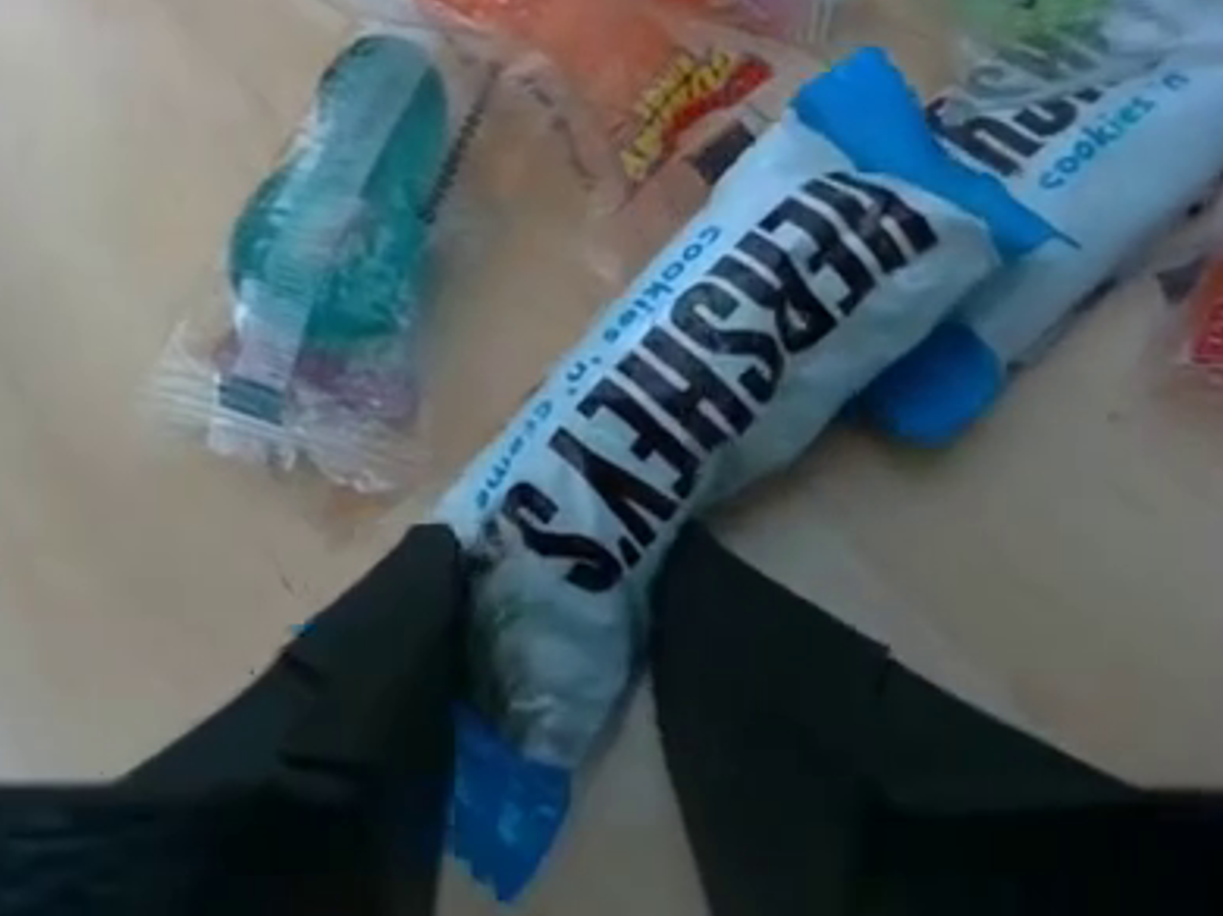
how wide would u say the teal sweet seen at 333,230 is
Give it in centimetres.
about 2.0 cm
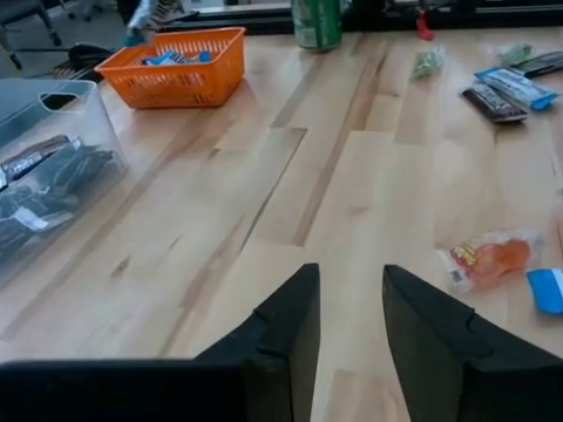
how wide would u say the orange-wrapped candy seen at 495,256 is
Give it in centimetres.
about 2.9 cm
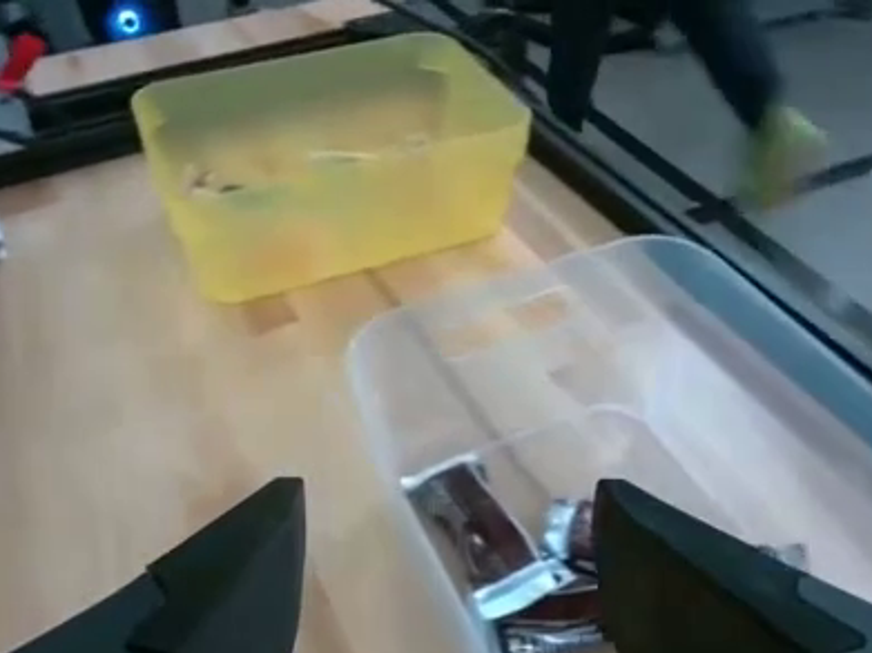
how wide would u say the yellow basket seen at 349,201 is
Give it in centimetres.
about 18.0 cm
